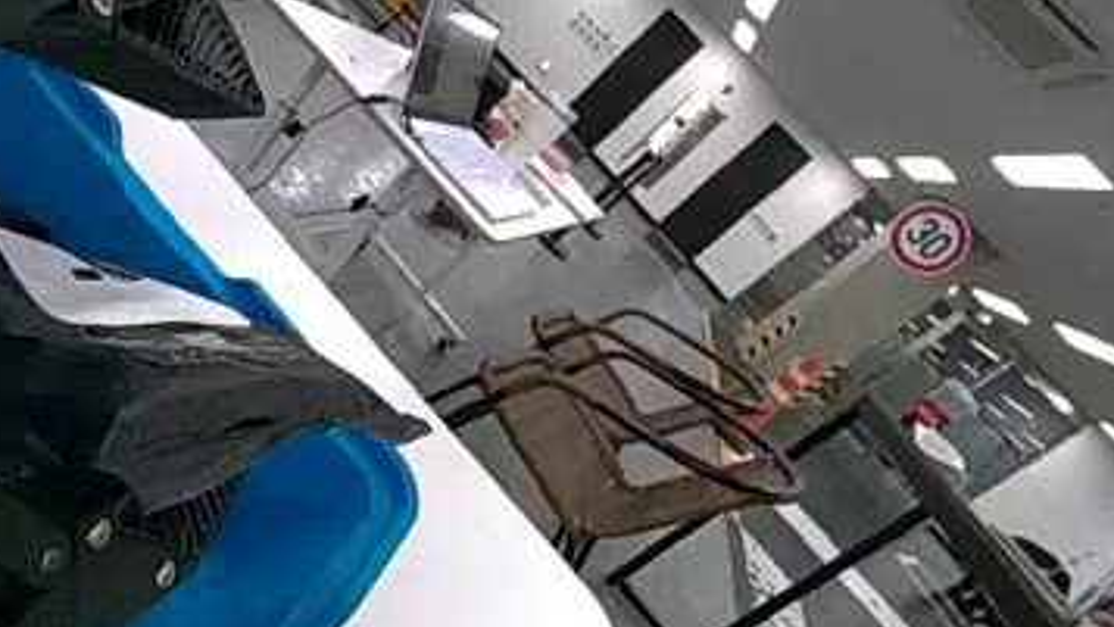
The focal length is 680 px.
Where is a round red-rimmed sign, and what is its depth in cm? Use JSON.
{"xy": [931, 229], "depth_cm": 424.9}
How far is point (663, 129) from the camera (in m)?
8.51
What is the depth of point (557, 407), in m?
1.59
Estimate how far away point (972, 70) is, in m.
4.31
